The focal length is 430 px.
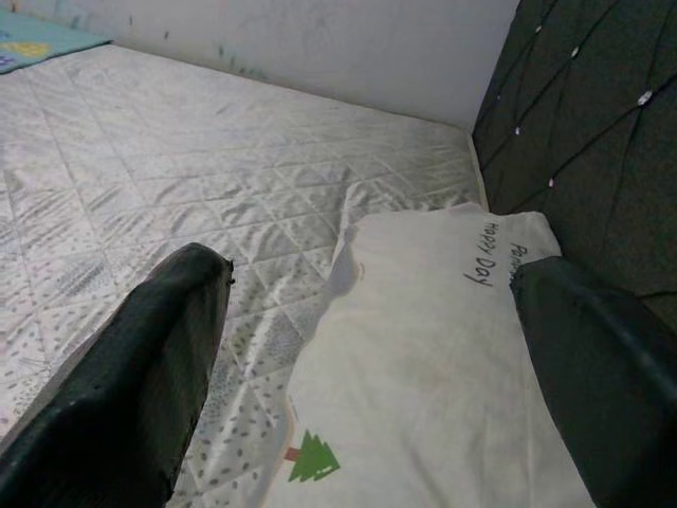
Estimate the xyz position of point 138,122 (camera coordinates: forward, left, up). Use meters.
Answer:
(1.034, 0.477, 0.305)

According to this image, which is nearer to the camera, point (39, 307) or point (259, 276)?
point (39, 307)

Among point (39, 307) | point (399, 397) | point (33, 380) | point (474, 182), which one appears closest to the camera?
point (399, 397)

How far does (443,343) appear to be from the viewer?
0.41 m

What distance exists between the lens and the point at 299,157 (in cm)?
104.0

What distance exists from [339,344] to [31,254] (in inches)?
19.70

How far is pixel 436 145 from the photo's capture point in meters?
1.24

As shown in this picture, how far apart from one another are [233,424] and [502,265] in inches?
14.36

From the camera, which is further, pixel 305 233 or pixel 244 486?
pixel 305 233

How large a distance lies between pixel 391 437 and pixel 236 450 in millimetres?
214

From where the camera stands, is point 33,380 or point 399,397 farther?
point 33,380

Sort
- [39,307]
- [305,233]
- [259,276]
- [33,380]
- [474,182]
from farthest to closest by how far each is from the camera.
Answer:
[474,182] → [305,233] → [259,276] → [39,307] → [33,380]

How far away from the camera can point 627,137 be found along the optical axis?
526 millimetres

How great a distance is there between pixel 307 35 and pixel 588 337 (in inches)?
56.75

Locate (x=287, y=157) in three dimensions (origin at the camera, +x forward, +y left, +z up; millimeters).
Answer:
(1029, 120, 220)

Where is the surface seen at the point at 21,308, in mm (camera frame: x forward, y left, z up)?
(560, 408, -75)

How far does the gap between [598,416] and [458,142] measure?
129.2 cm

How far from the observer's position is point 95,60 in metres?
1.30

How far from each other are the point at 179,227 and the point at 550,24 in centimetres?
83.3

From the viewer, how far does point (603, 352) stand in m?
0.07

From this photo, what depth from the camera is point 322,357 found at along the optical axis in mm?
443

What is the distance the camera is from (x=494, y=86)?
47.98 inches

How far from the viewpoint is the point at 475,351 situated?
40.0 centimetres
